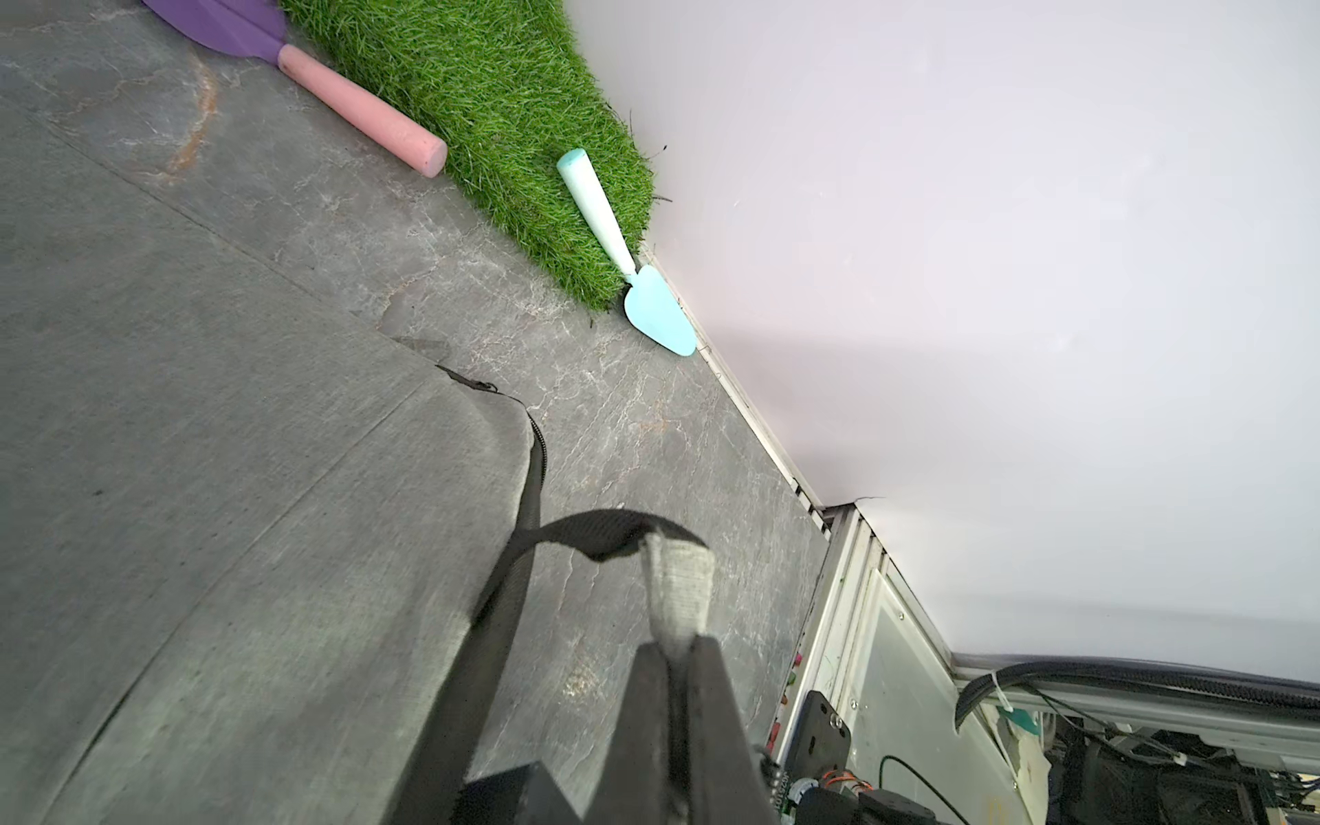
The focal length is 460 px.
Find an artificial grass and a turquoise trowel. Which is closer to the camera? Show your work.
Artificial grass: pixel (478, 67), depth ≈ 35.1 cm
Turquoise trowel: pixel (653, 311), depth ≈ 44.3 cm
Depths: 35.1 < 44.3
Answer: artificial grass
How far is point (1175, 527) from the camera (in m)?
0.434
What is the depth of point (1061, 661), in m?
0.574
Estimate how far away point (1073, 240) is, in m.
0.352
